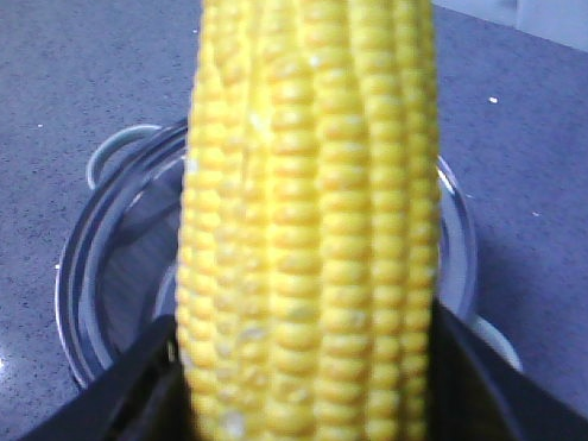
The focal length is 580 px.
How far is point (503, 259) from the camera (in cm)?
45.4
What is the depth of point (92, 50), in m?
0.706
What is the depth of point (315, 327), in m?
0.092
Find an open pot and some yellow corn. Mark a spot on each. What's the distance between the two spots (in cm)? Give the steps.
Open pot: at (106, 269), depth: about 35.9 cm
Yellow corn: at (313, 162), depth: about 9.3 cm
Gap across the image: about 12.7 cm
Depth gap = 35.9 - 9.3 = 26.6 cm
Distance = sqrt(gap across the image^2 + depth gap^2) = sqrt(12.7^2 + 26.6^2) = 29.5 cm
